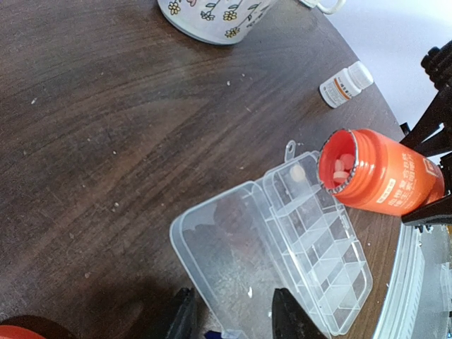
[request] Would a student be correct in claiming the camera is closer to the orange bottle located at (391, 180) than to the small white bottle located at (349, 81)?
[reply] Yes.
[request] Which way, left or right, should a helper shove the small white bottle located at (349, 81), as seen by the camera, so the gap between it and the gripper shrinks?
[reply] Left.
[request] Moving the small white bottle located at (349, 81) and the orange bottle located at (391, 180) only sideways so that one eclipses the other as seen from the camera, which gets eclipsed, the small white bottle located at (349, 81) or the orange bottle located at (391, 180)?
[reply] The small white bottle.
[request] Hit the pill located at (347, 159) sideways toward the farthest side edge of the frame. Which way is that, left or right?
[reply] Left.
[request] Looking from the bottom of the picture upward, is the pill located at (347, 159) seen earlier than the small white bottle located at (349, 81)?
[reply] Yes.
